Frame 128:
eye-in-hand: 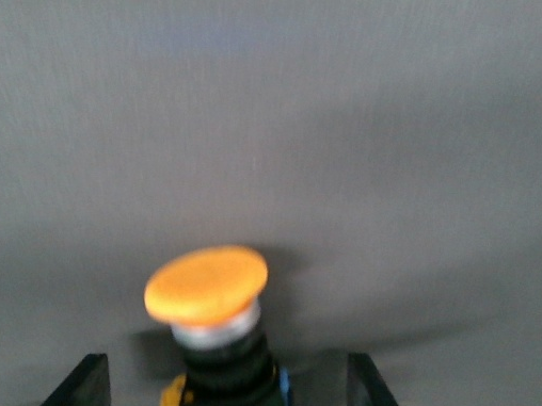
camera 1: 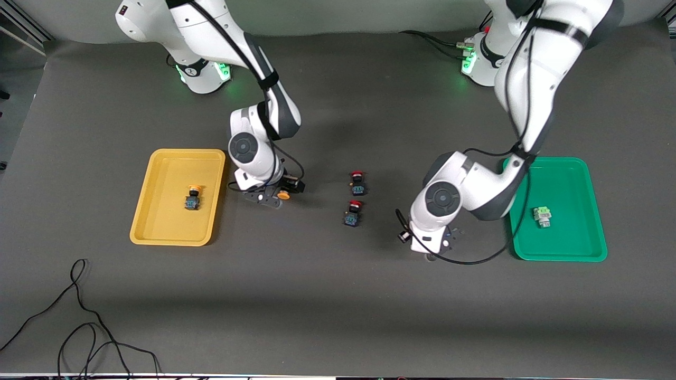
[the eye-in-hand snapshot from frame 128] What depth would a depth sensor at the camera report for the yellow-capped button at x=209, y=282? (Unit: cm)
13.0 centimeters from the camera.
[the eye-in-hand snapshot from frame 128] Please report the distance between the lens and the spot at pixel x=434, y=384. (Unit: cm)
Maybe 15.8 centimeters.
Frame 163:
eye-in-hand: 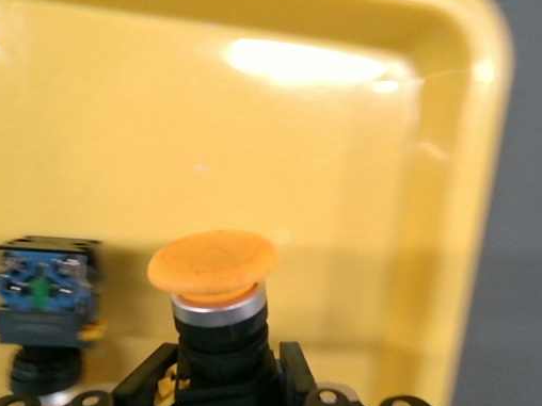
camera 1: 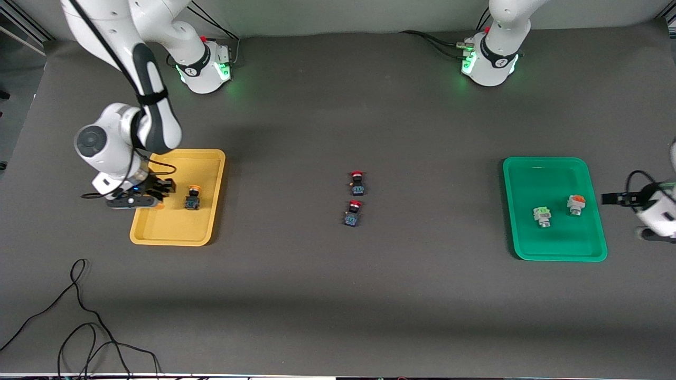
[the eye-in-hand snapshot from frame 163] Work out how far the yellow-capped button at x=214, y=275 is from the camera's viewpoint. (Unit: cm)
About 12.0 centimeters.
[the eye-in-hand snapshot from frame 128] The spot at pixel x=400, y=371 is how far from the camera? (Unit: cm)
Estimated at 15.7 centimeters.
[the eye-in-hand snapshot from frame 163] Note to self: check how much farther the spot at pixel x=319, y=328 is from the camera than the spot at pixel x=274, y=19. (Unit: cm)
The gap is 2.8 centimeters.
